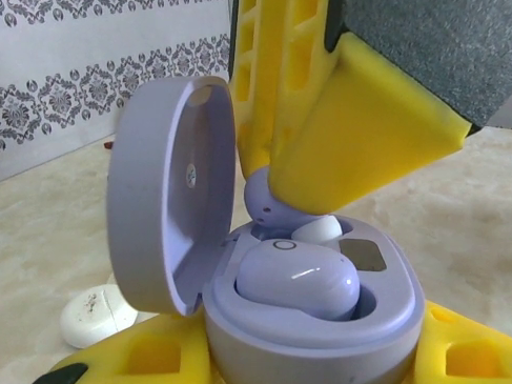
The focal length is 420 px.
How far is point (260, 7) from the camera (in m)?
0.10
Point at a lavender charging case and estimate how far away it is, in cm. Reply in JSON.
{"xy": [298, 365], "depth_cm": 5.7}
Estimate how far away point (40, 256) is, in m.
0.36
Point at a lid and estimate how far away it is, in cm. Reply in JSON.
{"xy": [179, 231], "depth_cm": 8.7}
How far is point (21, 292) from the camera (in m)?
0.32
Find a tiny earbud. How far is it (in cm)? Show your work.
Pixel: (309, 278)
Edges: (241, 261), (359, 292)
Size in the image = sqrt((359 - 241)^2 + (292 - 261)^2) = 122 px
Real size: about 2.0 cm
Distance = focal length * real size / size in the image = 420 * 2.0 / 122 = 6.9 cm
